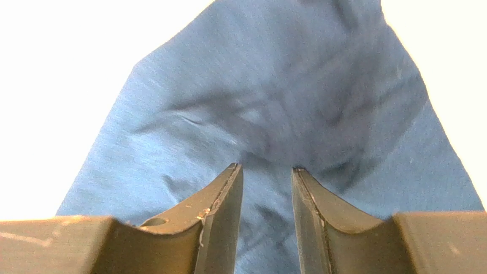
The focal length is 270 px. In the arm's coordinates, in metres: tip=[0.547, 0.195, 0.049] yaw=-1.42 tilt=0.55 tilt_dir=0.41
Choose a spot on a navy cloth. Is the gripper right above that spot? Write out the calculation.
Navy cloth: at (282, 88)
Going straight down, the gripper lands at: (269, 159)
Offset right in the image ≈ 0.007 m
Offset up in the image ≈ 0.041 m
Image right, in the arm's axes = (cos(yaw), sin(yaw)) = (cos(-1.42), sin(-1.42)) = (0.150, -0.989)
Image up, in the arm's axes = (-sin(yaw), cos(yaw)) = (0.989, 0.150)
Move = offset right · image right + offset up · image up = 0.007 · (0.150, -0.989) + 0.041 · (0.989, 0.150) = (0.042, -0.001) m
New position = tip + move = (0.547, 0.195) + (0.042, -0.001) = (0.589, 0.194) m
Length of the move = √(0.042² + (-0.001)²) = 0.042 m
Lined up (within 0.02 m)? 0.042 ≥ 0.02, so no
